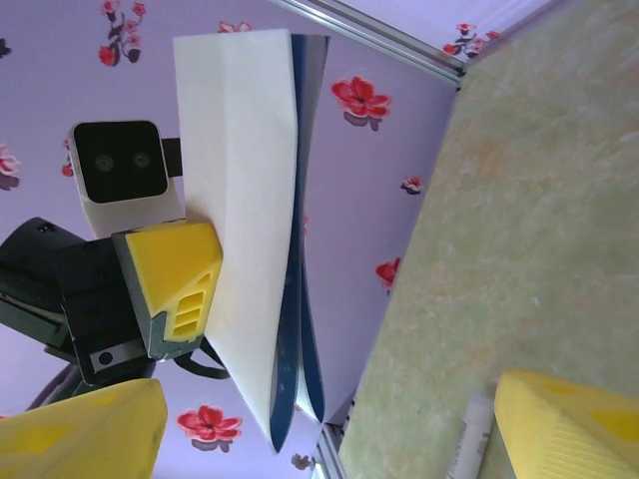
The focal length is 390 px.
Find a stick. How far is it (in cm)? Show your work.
Location: (474, 440)
Edges: (463, 430), (488, 437)
Apparent size = √((488 - 463)² + (437 - 430)²) = 26 px
True size ≈ 2.4 cm
Distance = focal length × true size / apparent size = 390 × 2.4 / 26 = 36.0 cm
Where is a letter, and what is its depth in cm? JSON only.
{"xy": [240, 200], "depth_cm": 12.5}
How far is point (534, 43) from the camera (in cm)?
50.1
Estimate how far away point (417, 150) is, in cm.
76.0
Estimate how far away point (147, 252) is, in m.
0.145
